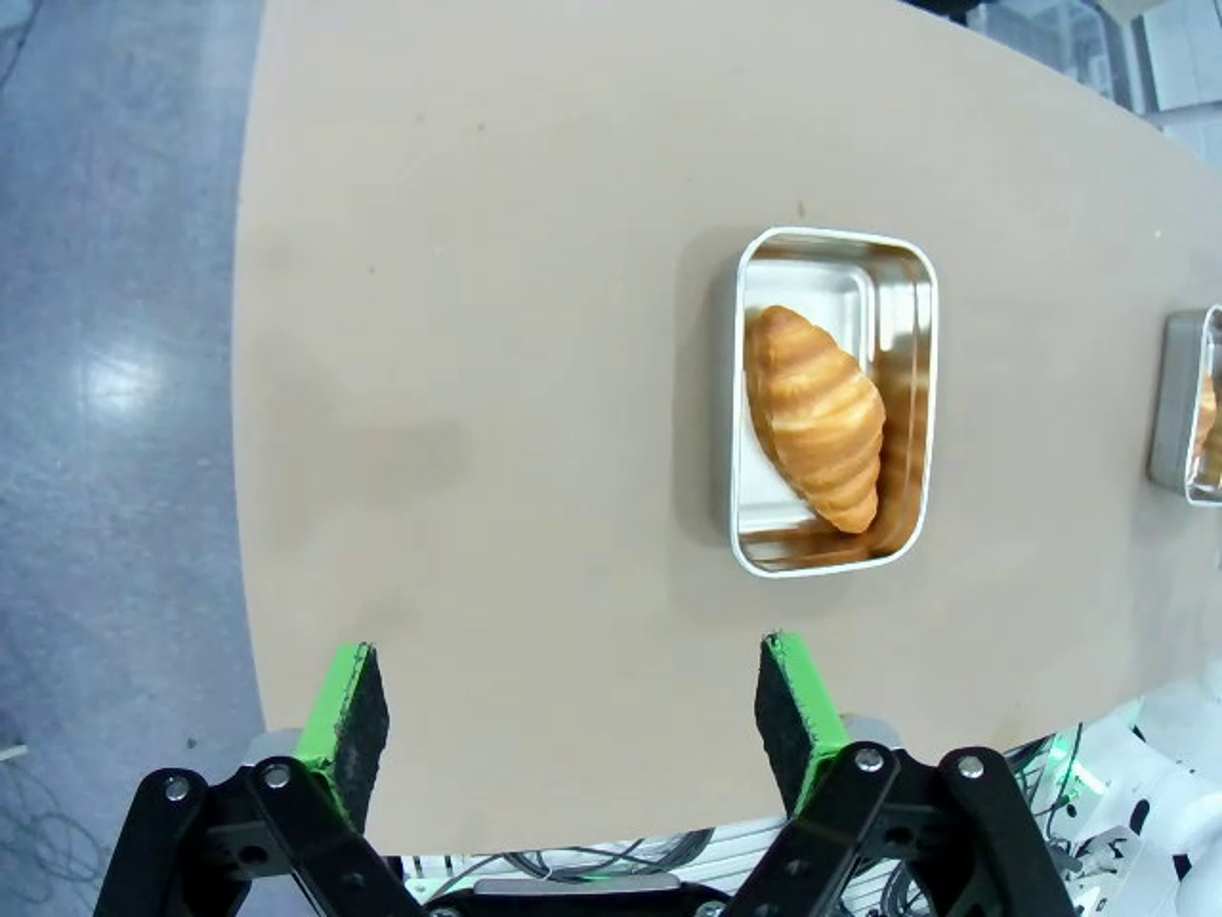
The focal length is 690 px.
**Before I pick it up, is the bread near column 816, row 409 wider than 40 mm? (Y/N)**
Y

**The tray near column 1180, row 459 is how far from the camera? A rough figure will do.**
460 mm

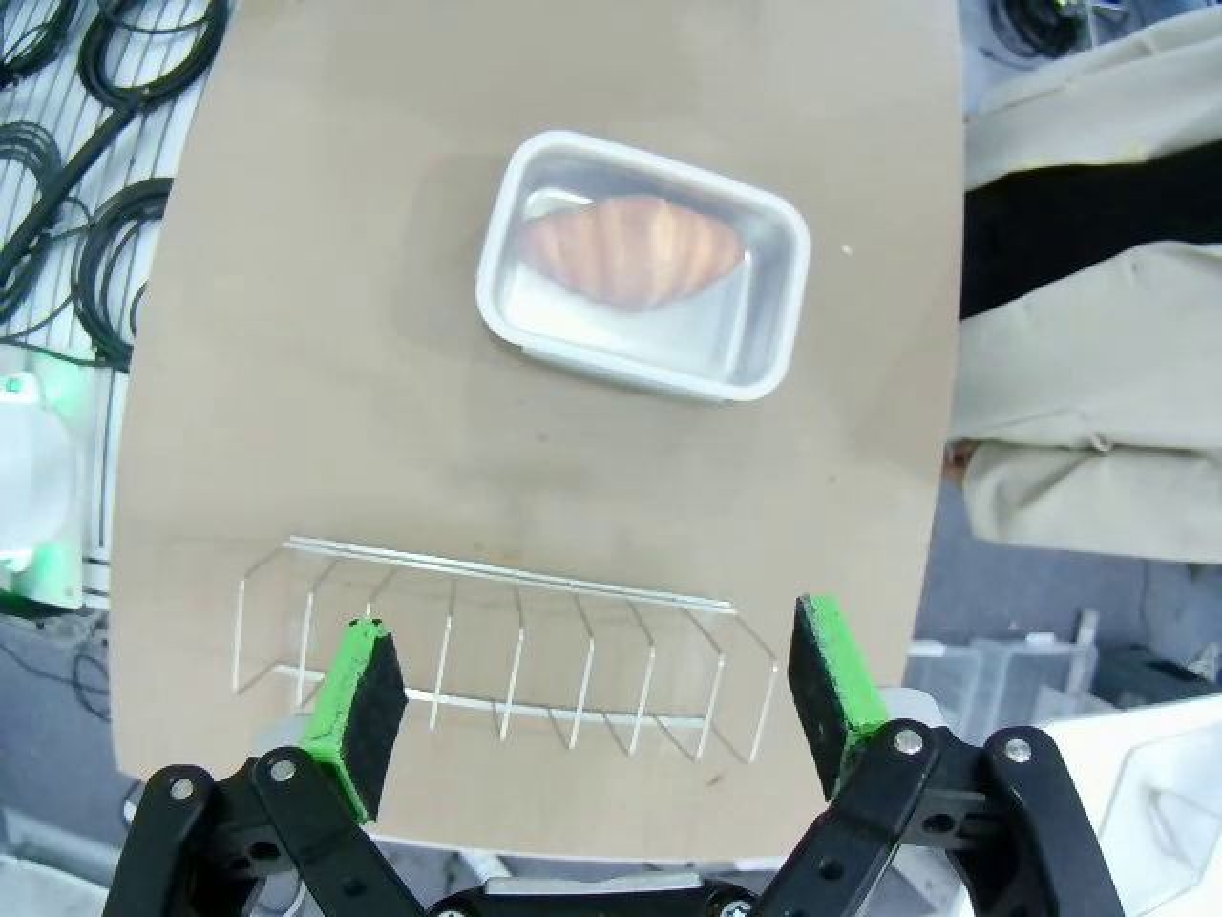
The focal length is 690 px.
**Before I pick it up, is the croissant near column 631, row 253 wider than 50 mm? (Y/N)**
Y

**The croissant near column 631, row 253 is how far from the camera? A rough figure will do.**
408 mm

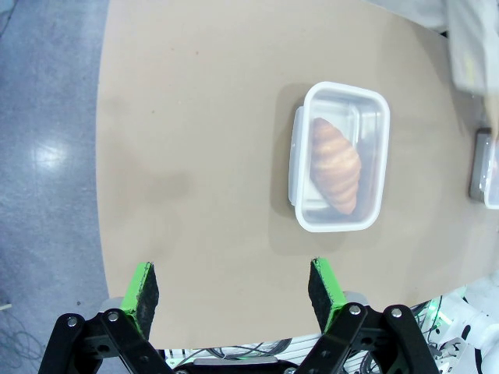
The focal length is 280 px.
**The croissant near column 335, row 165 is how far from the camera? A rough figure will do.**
415 mm

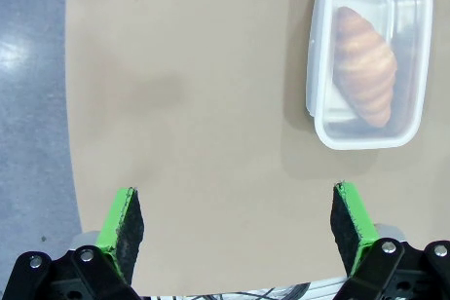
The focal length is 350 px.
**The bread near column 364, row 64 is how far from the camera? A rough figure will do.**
414 mm

